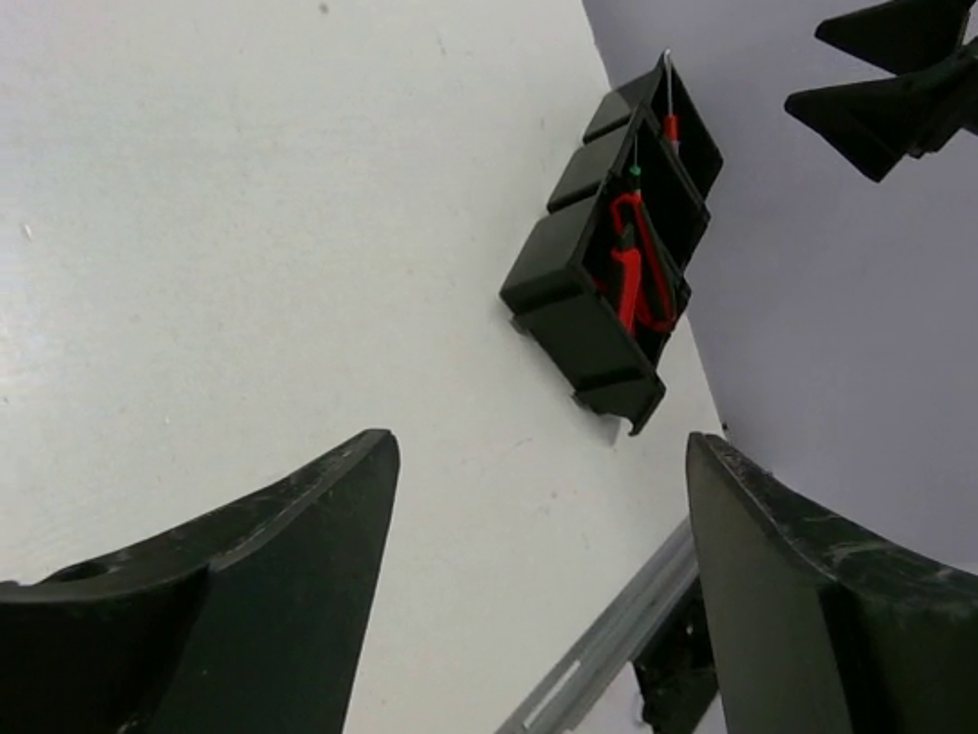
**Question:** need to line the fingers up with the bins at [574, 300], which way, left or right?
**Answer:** right

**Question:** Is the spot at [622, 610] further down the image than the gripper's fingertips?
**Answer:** yes

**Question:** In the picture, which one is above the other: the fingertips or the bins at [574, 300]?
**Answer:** the bins at [574, 300]

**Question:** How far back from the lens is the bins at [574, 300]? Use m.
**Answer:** approx. 0.515 meters

